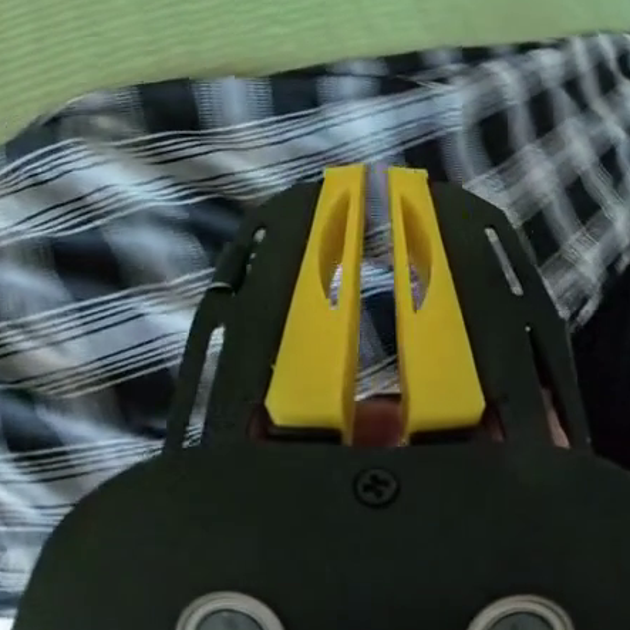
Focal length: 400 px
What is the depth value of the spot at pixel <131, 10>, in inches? 8.5 in
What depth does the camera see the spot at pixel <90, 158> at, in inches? 8.4 in
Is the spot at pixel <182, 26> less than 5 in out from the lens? No
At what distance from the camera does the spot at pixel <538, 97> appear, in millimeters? 312 mm
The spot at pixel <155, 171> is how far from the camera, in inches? 9.1 in
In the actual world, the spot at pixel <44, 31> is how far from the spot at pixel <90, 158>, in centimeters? 11.3 cm
